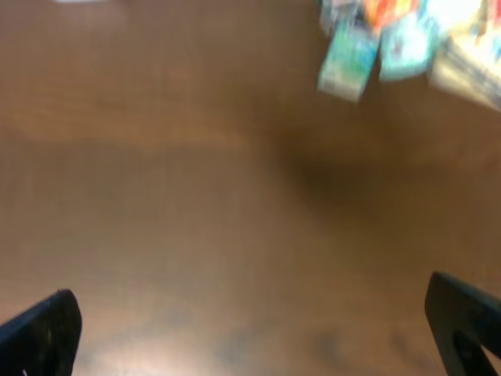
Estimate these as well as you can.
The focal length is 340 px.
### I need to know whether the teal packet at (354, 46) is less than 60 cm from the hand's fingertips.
yes

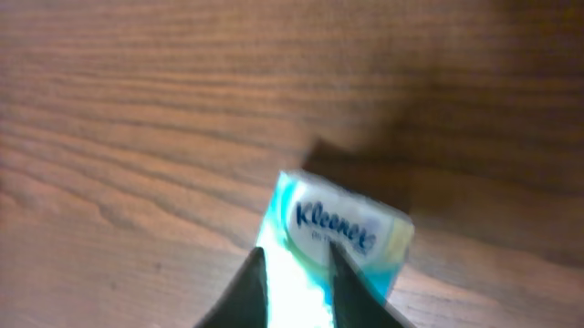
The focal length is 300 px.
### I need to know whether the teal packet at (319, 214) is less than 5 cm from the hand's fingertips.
yes

